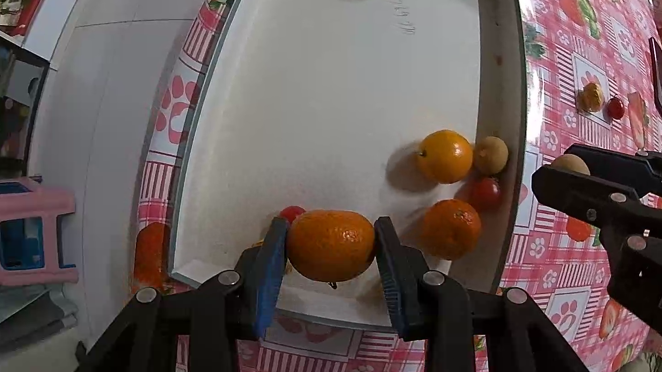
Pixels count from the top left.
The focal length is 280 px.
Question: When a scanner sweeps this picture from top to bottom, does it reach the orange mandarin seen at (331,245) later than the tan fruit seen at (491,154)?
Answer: yes

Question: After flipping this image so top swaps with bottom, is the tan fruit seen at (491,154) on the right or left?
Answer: right

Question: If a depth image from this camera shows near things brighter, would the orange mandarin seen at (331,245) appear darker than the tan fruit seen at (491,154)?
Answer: no

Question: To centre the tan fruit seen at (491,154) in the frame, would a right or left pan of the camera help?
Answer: right

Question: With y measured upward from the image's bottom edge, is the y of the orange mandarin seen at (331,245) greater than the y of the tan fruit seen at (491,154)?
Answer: no

